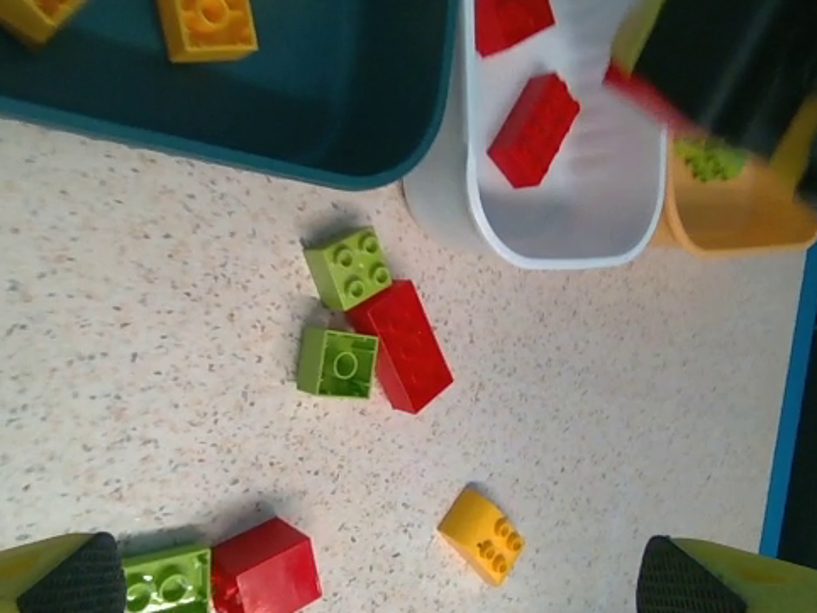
Length of the straight line joining the small green brick at x=350, y=273 and the pale yellow lego at x=475, y=527? Measure in centimeters. Reply in plain English.
Answer: Going straight from the small green brick at x=350, y=273 to the pale yellow lego at x=475, y=527 covers 17.4 cm.
Width across the small green brick at x=350, y=273, please. Measure in centimeters. Reply in plain English.
Answer: Measured across, the small green brick at x=350, y=273 comes to 3.6 cm.
Would a 2 cm slot accommodate the pale yellow lego at x=475, y=527 widthwise?
Answer: nope
